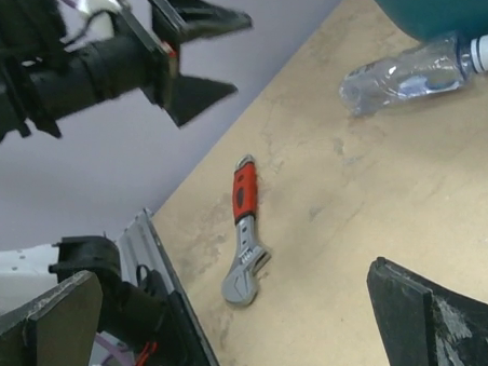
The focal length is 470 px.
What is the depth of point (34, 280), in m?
0.465
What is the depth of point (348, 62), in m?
0.639
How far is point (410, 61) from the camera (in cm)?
47.7
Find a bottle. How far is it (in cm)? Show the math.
Pixel: (432, 68)
Endpoints: (413, 48), (430, 94)
Apparent size = sqrt((430 - 413)**2 + (94 - 48)**2) = 49 px
Real size ~ 5.0 cm
Distance from the camera = focal length * real size / apparent size = 470 * 5.0 / 49 = 48.0 cm
